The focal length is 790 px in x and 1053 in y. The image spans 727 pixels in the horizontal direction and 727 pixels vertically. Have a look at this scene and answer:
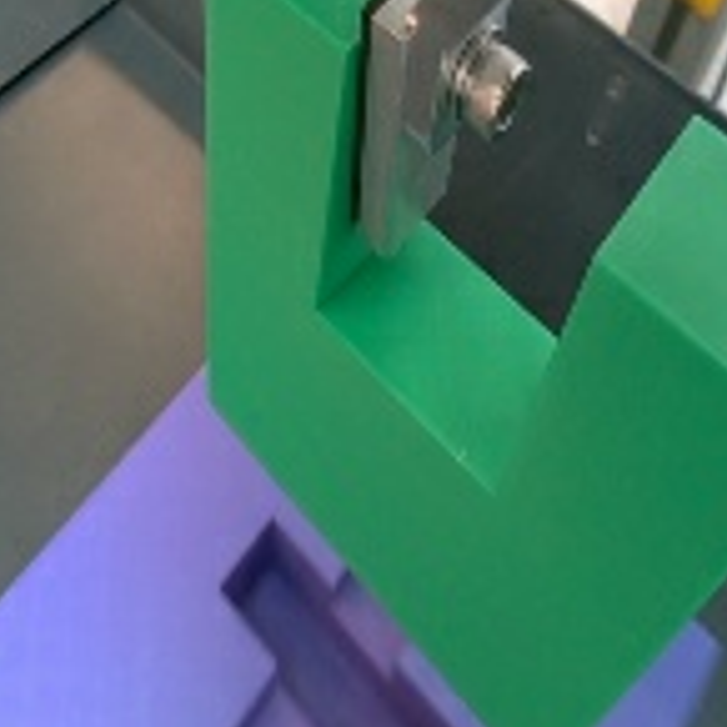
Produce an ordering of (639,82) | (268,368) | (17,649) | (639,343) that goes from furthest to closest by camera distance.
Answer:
(639,82) > (17,649) > (268,368) > (639,343)

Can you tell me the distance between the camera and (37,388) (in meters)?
0.41

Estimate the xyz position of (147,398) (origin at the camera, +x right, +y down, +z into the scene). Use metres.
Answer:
(-0.118, 0.014, 0.419)

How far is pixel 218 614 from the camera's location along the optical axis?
327 mm

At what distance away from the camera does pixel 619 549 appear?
5.00 inches

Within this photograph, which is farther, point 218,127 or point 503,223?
point 503,223

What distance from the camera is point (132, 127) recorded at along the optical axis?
49.1cm

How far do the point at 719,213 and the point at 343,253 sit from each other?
6.5 centimetres

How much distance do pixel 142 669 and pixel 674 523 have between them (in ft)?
0.82

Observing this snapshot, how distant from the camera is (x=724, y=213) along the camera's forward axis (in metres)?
0.11

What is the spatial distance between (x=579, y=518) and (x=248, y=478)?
23.9 centimetres

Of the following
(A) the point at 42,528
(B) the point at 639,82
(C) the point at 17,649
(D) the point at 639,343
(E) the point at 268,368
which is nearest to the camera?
(D) the point at 639,343

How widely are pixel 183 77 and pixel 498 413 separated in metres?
0.42

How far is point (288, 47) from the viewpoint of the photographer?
124 millimetres

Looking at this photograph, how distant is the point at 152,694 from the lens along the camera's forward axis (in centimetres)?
31.0

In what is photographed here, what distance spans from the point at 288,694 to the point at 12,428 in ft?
0.60

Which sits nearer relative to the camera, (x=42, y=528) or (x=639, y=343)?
(x=639, y=343)

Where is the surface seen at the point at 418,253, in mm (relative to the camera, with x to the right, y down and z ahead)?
(11, -17, 162)

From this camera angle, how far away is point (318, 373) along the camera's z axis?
6.33 inches

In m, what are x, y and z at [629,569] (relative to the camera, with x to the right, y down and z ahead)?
(0.041, 0.024, 0.127)

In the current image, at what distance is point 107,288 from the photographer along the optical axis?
1.450 feet
